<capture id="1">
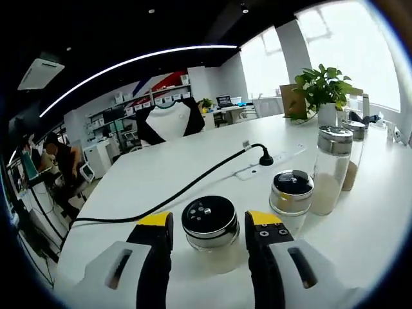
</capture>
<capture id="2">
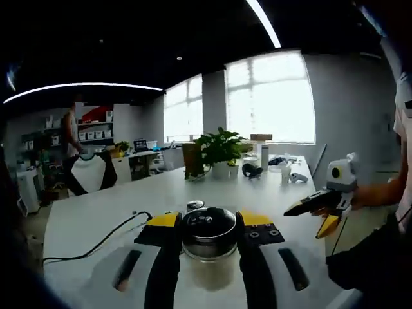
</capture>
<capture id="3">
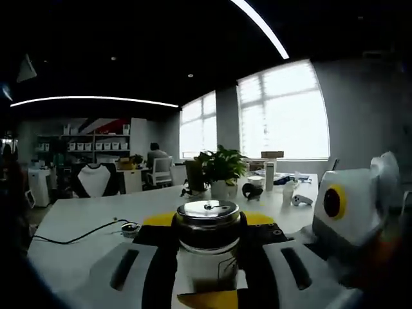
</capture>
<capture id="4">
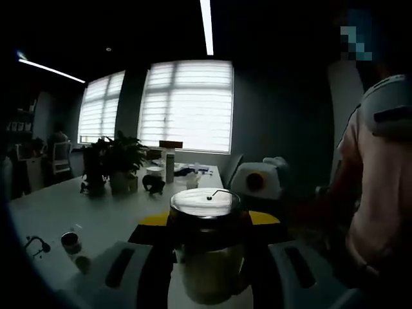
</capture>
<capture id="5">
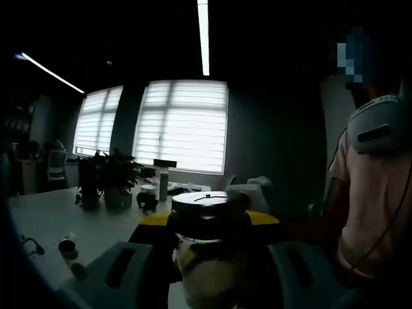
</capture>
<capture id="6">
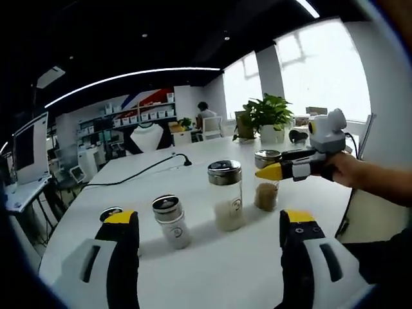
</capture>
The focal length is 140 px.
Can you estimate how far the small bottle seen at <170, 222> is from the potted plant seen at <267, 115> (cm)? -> 92cm.
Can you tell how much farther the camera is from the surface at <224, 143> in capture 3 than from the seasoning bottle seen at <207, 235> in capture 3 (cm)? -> 289cm.
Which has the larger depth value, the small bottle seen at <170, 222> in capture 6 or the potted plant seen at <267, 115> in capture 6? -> The potted plant.
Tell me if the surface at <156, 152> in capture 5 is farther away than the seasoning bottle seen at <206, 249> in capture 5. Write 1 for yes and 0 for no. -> 1
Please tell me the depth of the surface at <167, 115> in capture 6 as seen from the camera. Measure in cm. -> 476cm.
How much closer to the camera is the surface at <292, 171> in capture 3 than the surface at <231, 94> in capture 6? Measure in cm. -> 201cm.
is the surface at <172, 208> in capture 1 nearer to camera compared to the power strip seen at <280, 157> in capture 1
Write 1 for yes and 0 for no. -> 1
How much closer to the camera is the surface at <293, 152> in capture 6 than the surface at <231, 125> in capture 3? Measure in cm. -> 257cm.
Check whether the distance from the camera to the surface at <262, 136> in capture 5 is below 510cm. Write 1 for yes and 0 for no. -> 1
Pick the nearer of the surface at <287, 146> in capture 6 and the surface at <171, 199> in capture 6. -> The surface at <171, 199> in capture 6.
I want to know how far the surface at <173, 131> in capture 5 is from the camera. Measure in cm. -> 237cm.
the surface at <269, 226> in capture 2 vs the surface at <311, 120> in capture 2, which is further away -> The surface at <311, 120> in capture 2.
